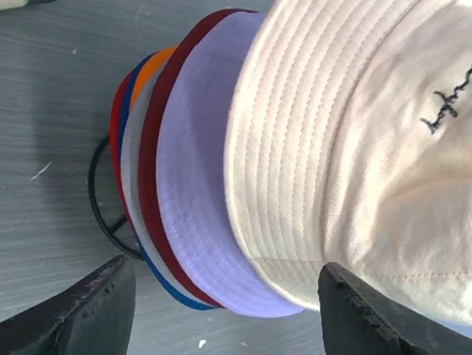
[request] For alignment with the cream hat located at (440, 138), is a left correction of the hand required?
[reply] no
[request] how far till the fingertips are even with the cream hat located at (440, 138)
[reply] about 3.7 in
